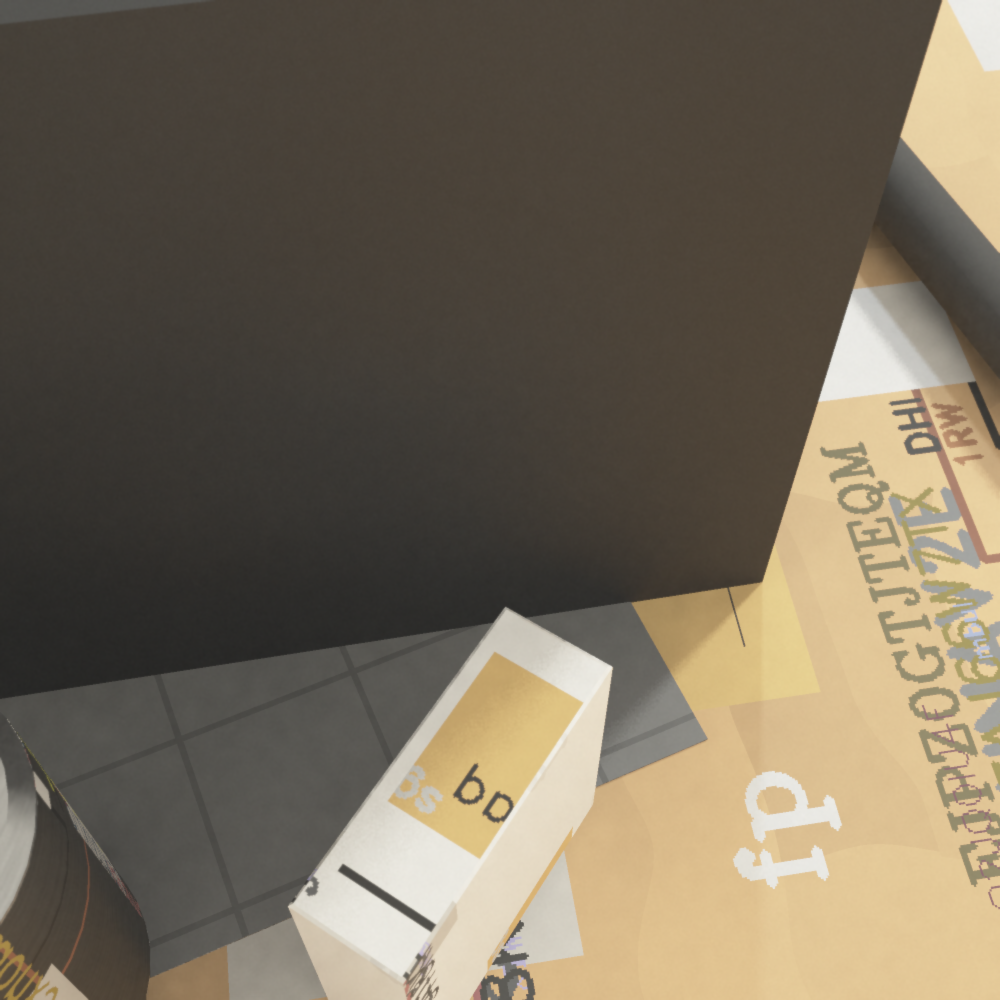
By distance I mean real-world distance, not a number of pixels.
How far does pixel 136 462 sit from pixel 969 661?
0.784 ft

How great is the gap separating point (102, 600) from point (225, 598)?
1.23 inches

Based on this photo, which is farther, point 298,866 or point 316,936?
point 298,866

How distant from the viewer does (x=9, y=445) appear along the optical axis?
300 millimetres

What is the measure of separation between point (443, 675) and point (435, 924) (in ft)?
0.417

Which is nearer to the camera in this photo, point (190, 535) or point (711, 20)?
point (711, 20)

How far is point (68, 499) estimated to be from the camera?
0.320m

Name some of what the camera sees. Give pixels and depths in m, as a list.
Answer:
- box [460, 824]: 0.285 m

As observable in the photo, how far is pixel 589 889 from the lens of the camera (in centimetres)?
36.3

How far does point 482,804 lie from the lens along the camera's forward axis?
0.941 feet

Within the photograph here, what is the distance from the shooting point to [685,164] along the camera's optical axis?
26.5 centimetres

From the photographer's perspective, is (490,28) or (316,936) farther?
(316,936)

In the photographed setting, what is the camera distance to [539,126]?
9.87 inches

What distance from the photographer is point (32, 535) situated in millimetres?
329

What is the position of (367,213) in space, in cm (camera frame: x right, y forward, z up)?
(-2.5, 26.1, 5.4)

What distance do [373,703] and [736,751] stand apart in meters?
0.102

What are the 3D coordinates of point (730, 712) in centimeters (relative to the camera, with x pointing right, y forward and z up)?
(6.5, 39.0, -6.0)

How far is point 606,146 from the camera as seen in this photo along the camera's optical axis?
0.258 m
